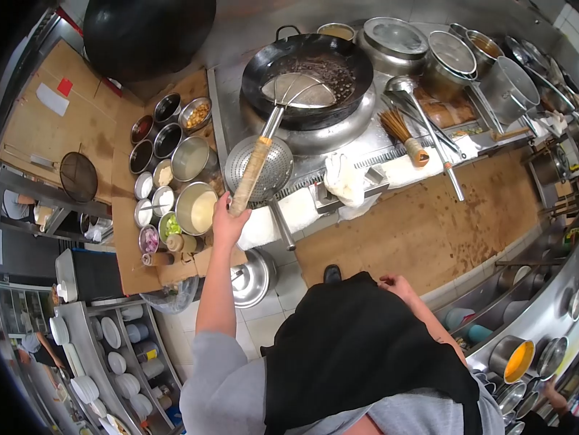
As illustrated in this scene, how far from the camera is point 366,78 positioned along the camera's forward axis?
1.886ft

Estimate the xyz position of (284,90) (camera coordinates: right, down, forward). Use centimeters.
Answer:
(-2.4, -37.2, 58.3)

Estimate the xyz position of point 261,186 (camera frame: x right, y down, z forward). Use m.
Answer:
(-0.098, -0.108, 0.767)

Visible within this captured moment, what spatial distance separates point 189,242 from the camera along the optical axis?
73.1 centimetres

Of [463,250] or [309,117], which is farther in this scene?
[463,250]

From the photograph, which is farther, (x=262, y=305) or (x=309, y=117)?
(x=262, y=305)

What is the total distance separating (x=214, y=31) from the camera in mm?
797

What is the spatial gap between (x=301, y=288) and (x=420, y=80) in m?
1.336

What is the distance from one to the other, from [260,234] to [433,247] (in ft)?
3.850

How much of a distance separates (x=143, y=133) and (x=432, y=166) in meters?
1.274

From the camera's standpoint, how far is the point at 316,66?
0.659 m

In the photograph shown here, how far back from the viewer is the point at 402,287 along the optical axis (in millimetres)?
528

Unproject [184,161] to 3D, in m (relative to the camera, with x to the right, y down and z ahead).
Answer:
(-0.404, -0.208, 0.763)

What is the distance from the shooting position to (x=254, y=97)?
658 mm

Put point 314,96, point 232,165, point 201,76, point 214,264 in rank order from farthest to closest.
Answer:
point 201,76 → point 232,165 → point 314,96 → point 214,264

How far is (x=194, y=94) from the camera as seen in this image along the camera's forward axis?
894 millimetres

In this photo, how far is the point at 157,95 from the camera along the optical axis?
93.9cm

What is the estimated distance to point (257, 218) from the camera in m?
0.708

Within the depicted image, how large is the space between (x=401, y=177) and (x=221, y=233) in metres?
0.571

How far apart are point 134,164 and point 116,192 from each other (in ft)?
0.582

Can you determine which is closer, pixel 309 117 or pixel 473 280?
pixel 309 117

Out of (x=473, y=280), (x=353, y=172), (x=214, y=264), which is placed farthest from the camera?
(x=473, y=280)

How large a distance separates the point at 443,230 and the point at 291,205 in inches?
47.18
